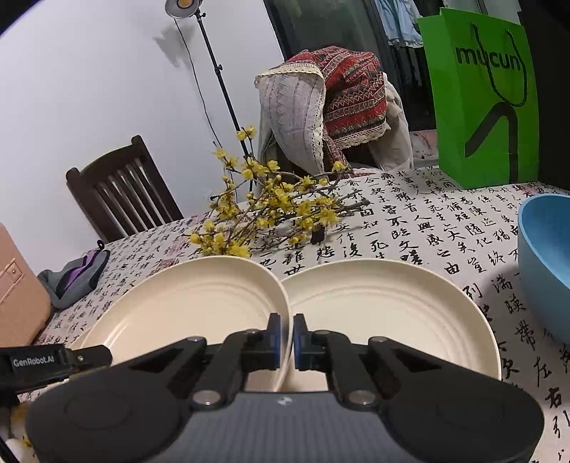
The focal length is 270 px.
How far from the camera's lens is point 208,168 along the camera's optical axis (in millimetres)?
1533

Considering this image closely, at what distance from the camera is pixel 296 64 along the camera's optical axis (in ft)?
2.33

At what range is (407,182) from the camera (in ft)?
1.27

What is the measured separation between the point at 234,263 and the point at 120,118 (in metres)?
1.03

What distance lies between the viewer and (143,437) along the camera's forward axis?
3.7 centimetres

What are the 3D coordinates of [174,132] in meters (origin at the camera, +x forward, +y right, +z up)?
(1.203, -0.590, 0.661)

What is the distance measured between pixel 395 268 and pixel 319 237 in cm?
13.3

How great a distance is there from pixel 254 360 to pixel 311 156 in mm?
710

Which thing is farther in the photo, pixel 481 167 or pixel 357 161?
pixel 357 161

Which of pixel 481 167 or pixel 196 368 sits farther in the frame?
pixel 481 167

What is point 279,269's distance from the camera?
0.980 feet

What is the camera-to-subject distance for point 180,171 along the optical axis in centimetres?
123.3

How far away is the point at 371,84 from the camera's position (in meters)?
0.71

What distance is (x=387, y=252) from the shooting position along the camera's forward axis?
10.58 inches

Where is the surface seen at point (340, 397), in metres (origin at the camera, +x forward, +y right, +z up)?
(0.056, 0.013, -0.033)

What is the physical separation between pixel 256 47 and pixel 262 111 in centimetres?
82.1

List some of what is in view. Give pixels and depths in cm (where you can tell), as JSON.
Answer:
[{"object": "blue bowl", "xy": [545, 256]}, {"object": "green paper bag", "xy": [485, 100], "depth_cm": 23.9}]

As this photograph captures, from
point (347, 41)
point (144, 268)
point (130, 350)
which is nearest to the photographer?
point (130, 350)
